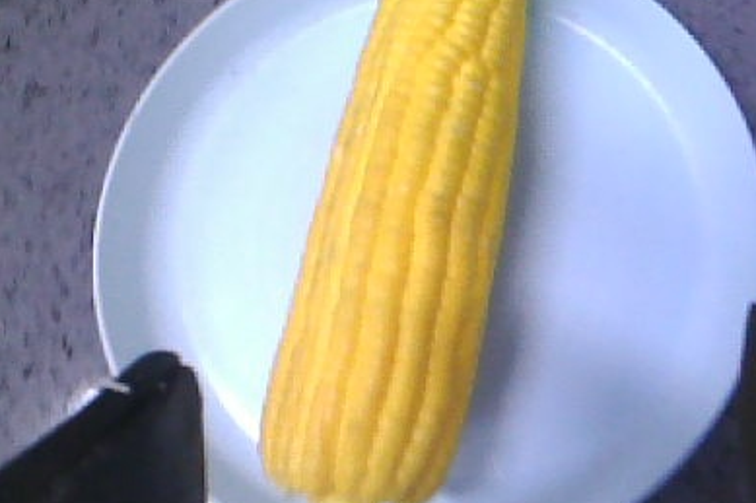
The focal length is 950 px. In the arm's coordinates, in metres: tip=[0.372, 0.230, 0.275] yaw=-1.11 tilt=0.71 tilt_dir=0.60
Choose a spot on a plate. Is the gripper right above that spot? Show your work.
Plate: pixel (632, 270)
Where the gripper would land: (546, 459)
Offset right in the picture ≈ 0.025 m
Offset up in the picture ≈ 0.049 m
Picture right, in the arm's axes = (cos(yaw), sin(yaw)) = (cos(-1.11), sin(-1.11)) = (0.445, -0.896)
Picture up, in the arm's axes = (-sin(yaw), cos(yaw)) = (0.896, 0.445)
Move = offset right · picture right + offset up · picture up = 0.025 · (0.445, -0.896) + 0.049 · (0.896, 0.445) = (0.055, -0.001) m
Goal = tip + move = (0.372, 0.230) + (0.055, -0.001) = (0.427, 0.229) m
Length of the move = √(0.055² + (-0.001)²) = 0.055 m
Lined up (within 0.02 m)? 0.055 ≥ 0.02, so no
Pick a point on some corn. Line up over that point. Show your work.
Corn: pixel (378, 354)
Where the gripper would land: (546, 459)
Offset right in the picture ≈ -0.036 m
Offset up in the picture ≈ 0.022 m
Picture right, in the arm's axes = (cos(yaw), sin(yaw)) = (cos(-1.11), sin(-1.11)) = (0.445, -0.896)
Picture up, in the arm's axes = (-sin(yaw), cos(yaw)) = (0.896, 0.445)
Move = offset right · picture right + offset up · picture up = -0.036 · (0.445, -0.896) + 0.022 · (0.896, 0.445) = (0.004, 0.042) m
Goal = tip + move = (0.372, 0.230) + (0.004, 0.042) = (0.376, 0.272) m
Length of the move = √(0.004² + 0.042²) = 0.042 m
Lined up already (within 0.02 m)? 0.042 ≥ 0.02, so no
